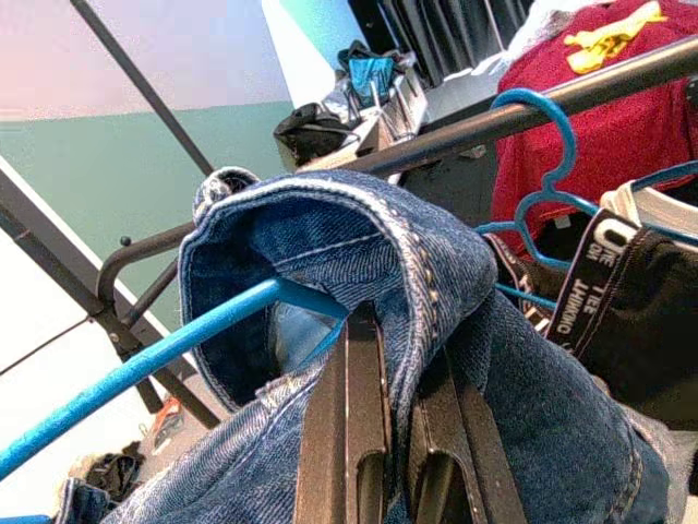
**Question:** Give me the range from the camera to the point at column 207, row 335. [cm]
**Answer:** I'd estimate 11.1 cm.

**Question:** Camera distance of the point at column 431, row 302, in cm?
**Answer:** 7.5 cm or so.

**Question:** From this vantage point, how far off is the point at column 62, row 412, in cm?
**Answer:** Estimated at 11.1 cm.

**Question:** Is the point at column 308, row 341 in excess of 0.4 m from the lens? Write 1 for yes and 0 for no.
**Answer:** 0

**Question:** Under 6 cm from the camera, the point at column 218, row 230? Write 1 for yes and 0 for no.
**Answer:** 0

